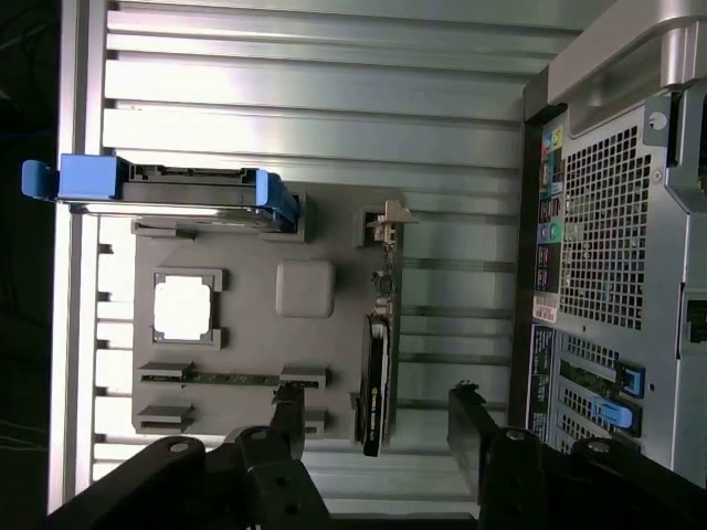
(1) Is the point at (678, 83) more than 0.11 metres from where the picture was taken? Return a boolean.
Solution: true
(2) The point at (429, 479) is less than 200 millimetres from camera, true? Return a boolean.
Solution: false
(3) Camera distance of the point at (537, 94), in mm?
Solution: 324
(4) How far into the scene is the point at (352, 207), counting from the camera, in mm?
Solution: 356
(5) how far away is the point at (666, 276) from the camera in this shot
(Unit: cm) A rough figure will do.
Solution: 21
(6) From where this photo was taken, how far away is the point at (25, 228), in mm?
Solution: 1254
